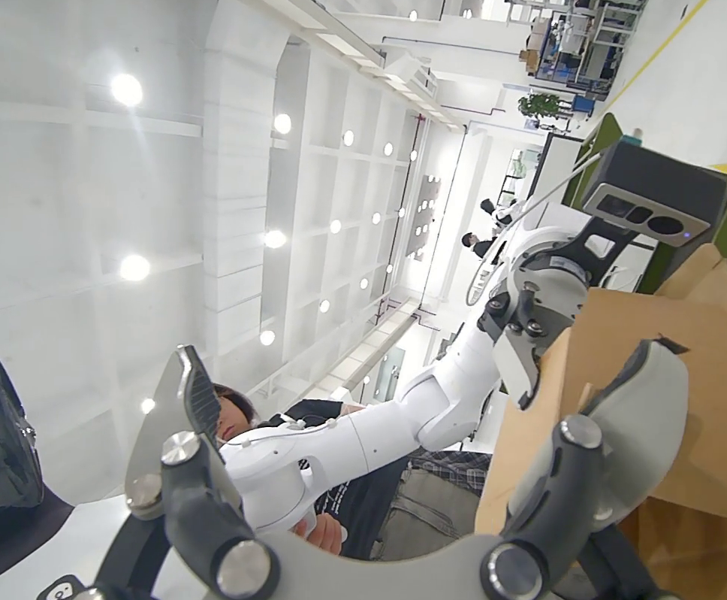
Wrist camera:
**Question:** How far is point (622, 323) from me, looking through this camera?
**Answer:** About 17 cm.

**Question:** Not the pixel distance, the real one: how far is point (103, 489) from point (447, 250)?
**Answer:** I get 600 cm.

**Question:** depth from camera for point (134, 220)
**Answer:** About 392 cm.

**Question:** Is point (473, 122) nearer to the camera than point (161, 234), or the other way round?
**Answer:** Looks like point (161, 234).

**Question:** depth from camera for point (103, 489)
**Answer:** 416 cm from the camera.

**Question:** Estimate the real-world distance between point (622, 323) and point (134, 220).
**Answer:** Somewhere around 459 cm.

